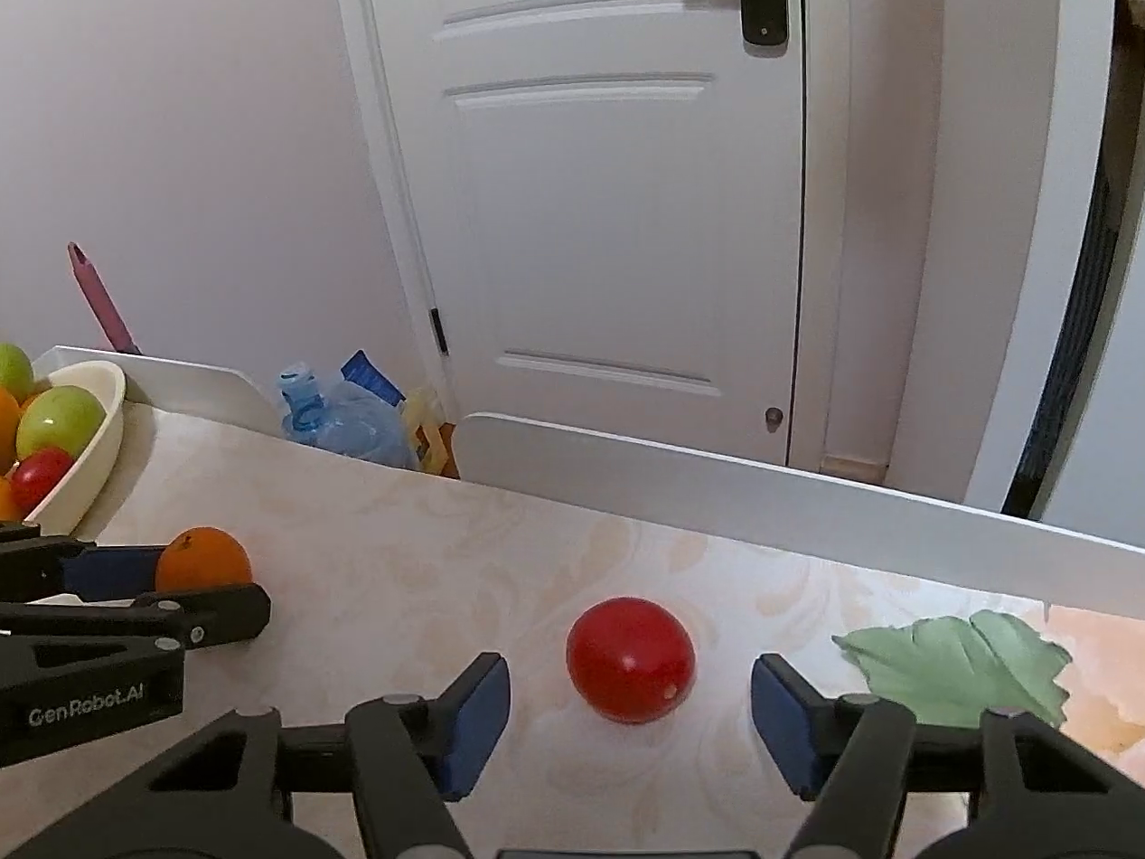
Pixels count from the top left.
In this photo, which way must the red tomato located at (631, 658) travel vertically to reach the pink handle: up or down?
(A) down (B) up
=> B
Would the gripper, opening to 0.02 meters, be too small for the red tomato located at (631, 658)?
(A) No (B) Yes
=> B
Moving the red tomato located at (631, 658) toward the pink handle: is that a move to the left or to the right in this view?
(A) left (B) right
=> A
